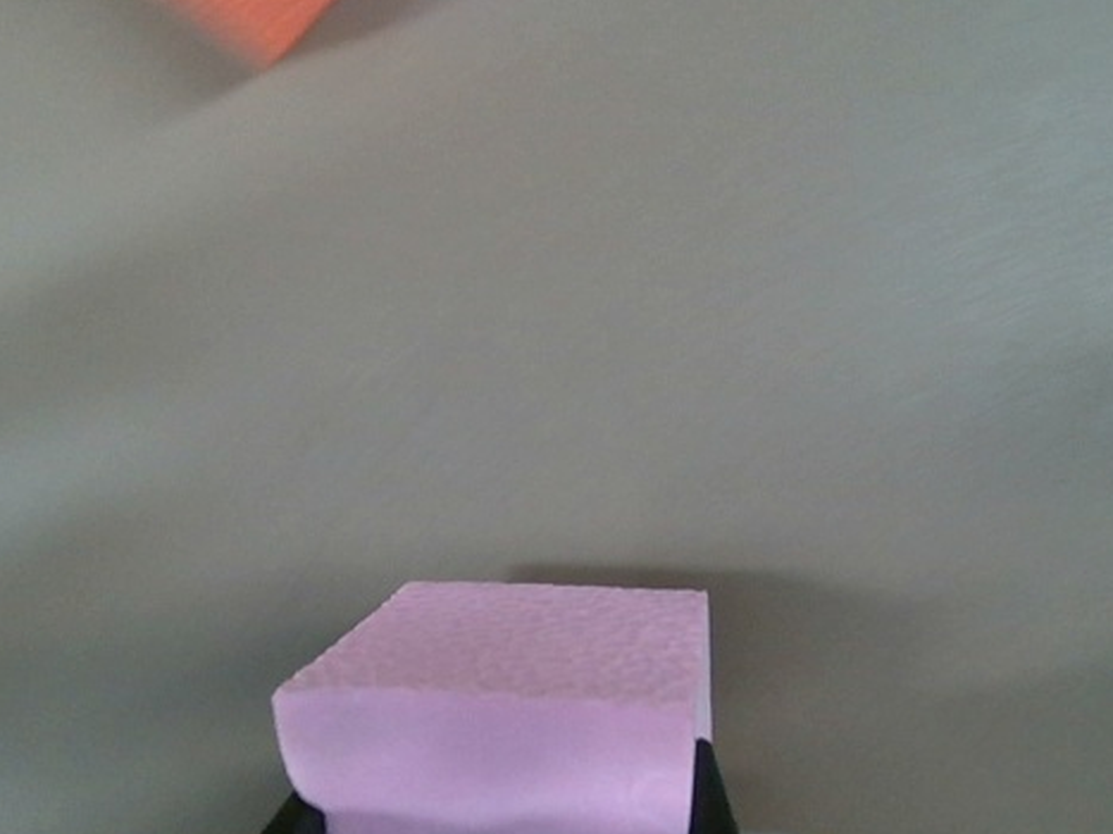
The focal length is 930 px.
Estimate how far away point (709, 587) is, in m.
0.20
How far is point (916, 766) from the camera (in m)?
0.19
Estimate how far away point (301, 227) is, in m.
0.21
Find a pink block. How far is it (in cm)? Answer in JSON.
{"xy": [489, 744], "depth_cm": 11.6}
